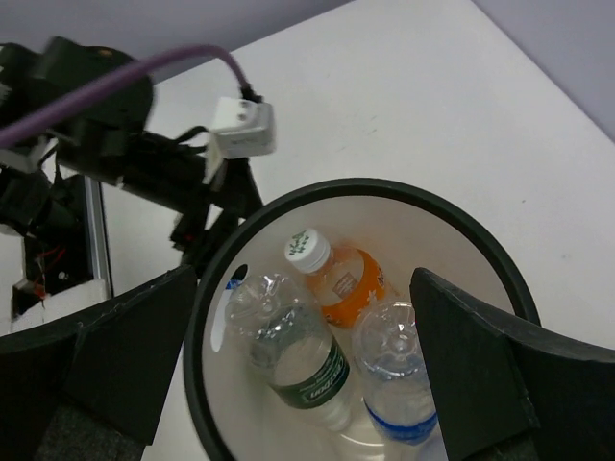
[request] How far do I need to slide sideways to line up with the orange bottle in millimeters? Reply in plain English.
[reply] My estimate is 27 mm right.
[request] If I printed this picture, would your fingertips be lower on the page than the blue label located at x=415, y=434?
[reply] No.
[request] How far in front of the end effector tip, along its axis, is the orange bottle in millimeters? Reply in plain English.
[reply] 72 mm forward.
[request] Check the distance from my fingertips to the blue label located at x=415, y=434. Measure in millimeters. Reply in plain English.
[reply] Approximately 194 mm.
